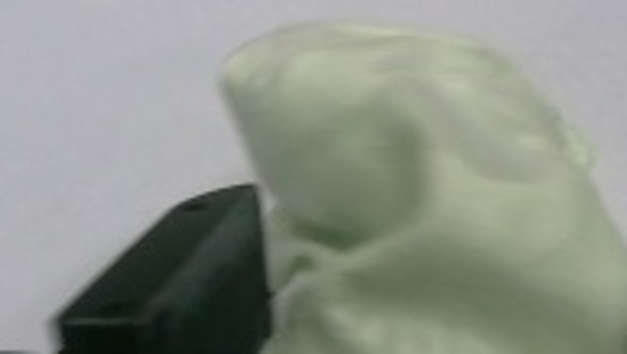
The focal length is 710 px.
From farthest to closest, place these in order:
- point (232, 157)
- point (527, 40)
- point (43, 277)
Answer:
1. point (527, 40)
2. point (232, 157)
3. point (43, 277)

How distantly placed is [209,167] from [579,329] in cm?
14.2

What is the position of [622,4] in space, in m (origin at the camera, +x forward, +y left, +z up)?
(0.301, -0.136, 0.077)

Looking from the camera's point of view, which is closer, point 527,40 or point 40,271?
point 40,271

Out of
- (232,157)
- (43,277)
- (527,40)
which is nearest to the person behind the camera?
(43,277)

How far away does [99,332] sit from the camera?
72 mm

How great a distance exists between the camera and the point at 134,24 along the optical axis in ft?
0.857

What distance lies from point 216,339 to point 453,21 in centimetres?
22.2

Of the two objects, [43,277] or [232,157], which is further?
[232,157]

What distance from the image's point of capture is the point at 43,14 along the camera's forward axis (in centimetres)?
26.1

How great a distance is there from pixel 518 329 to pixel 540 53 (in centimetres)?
19.9

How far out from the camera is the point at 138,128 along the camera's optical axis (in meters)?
0.226

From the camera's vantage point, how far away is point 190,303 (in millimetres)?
78

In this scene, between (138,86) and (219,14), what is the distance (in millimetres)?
47

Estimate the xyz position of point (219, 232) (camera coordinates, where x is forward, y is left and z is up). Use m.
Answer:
(0.092, 0.011, -0.007)

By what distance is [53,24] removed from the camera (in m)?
0.258

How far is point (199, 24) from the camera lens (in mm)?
265

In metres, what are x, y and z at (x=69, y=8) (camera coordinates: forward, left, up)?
(0.264, 0.079, 0.055)

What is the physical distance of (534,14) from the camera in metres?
0.289

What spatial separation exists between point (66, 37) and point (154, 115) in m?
0.046

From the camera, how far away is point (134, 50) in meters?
0.252

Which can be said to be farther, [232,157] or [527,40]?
[527,40]
